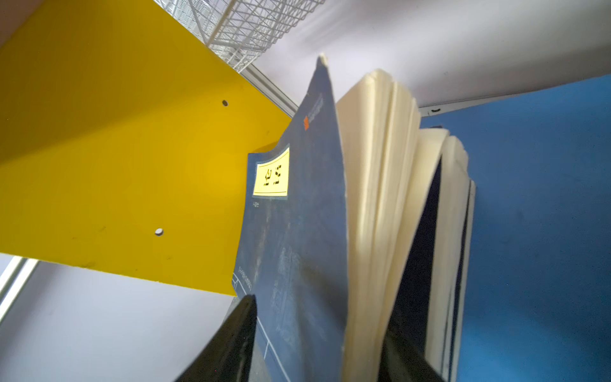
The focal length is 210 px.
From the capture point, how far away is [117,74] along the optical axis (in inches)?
6.63

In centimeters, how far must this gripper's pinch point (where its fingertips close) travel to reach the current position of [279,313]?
2.3

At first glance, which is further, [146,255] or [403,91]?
[146,255]

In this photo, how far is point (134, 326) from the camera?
486 millimetres

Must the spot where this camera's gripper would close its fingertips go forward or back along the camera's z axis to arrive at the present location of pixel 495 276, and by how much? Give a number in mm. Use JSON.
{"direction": "forward", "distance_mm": 24}

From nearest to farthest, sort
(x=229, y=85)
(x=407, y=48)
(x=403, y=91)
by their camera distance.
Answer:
(x=403, y=91) → (x=229, y=85) → (x=407, y=48)

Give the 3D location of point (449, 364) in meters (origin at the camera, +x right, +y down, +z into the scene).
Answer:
(0.071, 0.086, 0.108)

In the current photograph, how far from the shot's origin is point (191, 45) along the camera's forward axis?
0.201 m

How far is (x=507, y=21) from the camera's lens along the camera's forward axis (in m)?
0.242

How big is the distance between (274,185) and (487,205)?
0.137 metres

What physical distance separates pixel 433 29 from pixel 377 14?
0.251ft

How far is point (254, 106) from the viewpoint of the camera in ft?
0.791

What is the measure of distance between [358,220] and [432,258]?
5.2 centimetres

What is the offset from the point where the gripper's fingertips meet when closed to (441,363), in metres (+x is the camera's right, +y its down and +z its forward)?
(0.062, 0.028, 0.005)

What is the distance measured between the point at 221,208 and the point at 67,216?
10.5 centimetres

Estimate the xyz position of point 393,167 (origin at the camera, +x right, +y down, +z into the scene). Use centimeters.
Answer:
(2.8, -0.5, 7.1)

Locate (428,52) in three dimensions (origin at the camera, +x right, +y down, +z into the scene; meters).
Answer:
(0.175, -0.180, 0.313)

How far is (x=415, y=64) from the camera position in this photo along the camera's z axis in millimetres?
338

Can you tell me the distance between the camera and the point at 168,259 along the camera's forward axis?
187 mm

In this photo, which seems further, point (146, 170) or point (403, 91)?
point (146, 170)

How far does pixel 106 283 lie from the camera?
44.8cm

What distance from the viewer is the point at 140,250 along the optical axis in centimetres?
17.5

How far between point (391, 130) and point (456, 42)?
1.038 feet

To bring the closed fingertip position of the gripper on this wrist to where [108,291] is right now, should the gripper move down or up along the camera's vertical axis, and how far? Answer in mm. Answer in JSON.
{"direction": "down", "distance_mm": 162}

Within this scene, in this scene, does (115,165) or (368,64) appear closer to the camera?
(115,165)

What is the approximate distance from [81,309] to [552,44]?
850mm

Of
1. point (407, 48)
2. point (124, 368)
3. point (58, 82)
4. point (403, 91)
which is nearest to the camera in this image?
point (403, 91)
